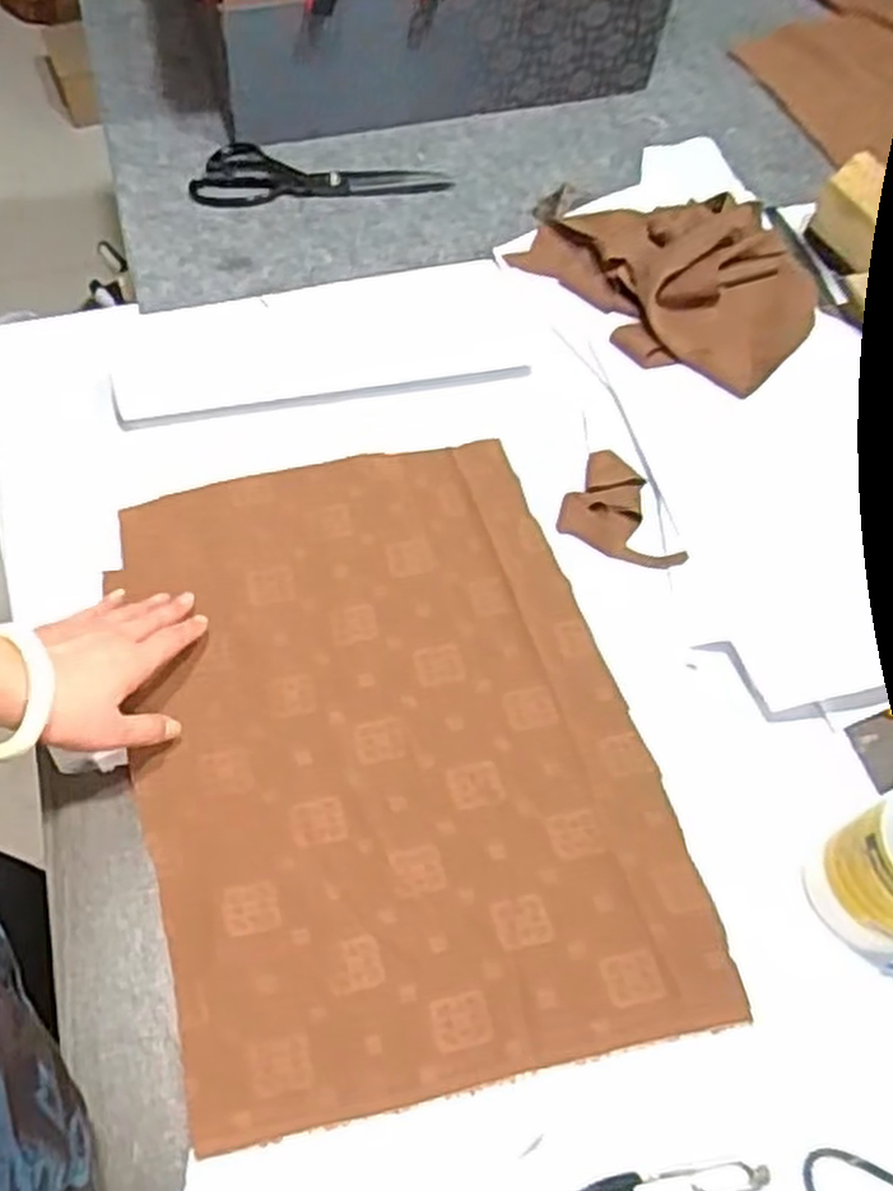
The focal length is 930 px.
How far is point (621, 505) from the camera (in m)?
0.759
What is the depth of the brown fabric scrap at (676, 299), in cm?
85.2
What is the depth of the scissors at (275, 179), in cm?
93.1
